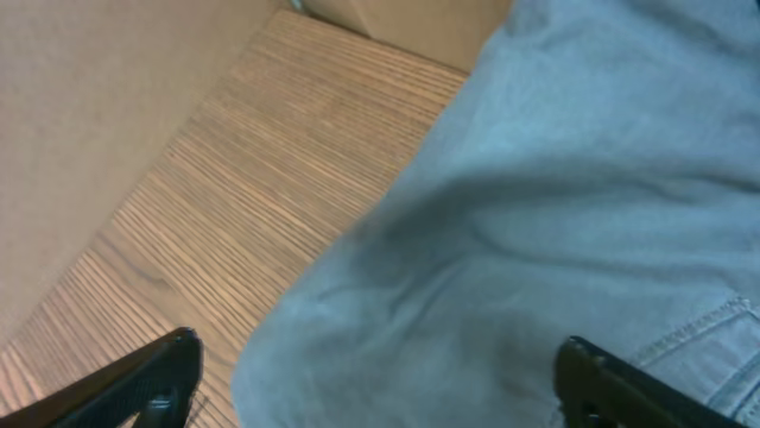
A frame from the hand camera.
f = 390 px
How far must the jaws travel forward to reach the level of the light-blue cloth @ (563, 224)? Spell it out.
three inches
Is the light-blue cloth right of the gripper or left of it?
right
